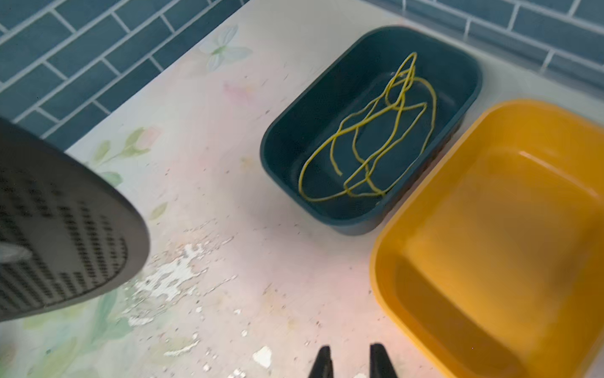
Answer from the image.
Which is at a greater distance from the camera, the point at (x=132, y=249) or the point at (x=555, y=4)? Reply in plain English.
I think the point at (x=555, y=4).
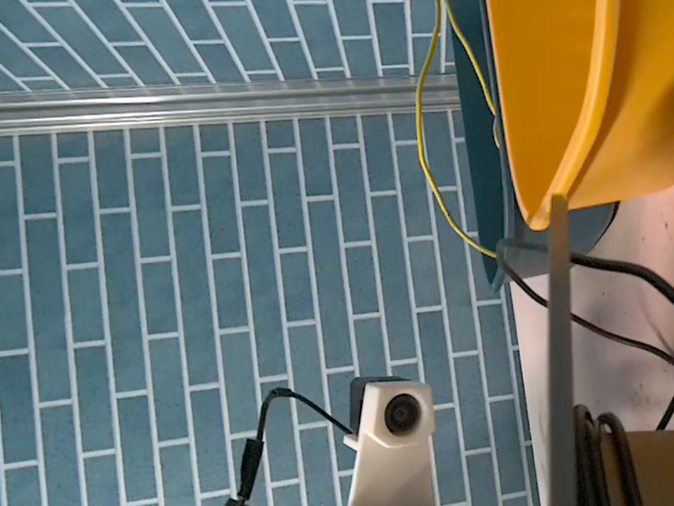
Which is at a greater distance from the camera, the point at (x=302, y=168) or the point at (x=510, y=96)? Reply in plain English.
I think the point at (x=302, y=168).
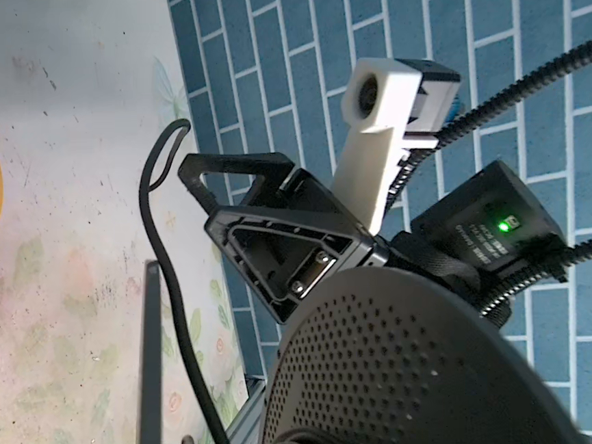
Which is at a greater distance from the camera, the point at (x=145, y=141) or the point at (x=304, y=141)? Reply in plain English.
I think the point at (x=304, y=141).
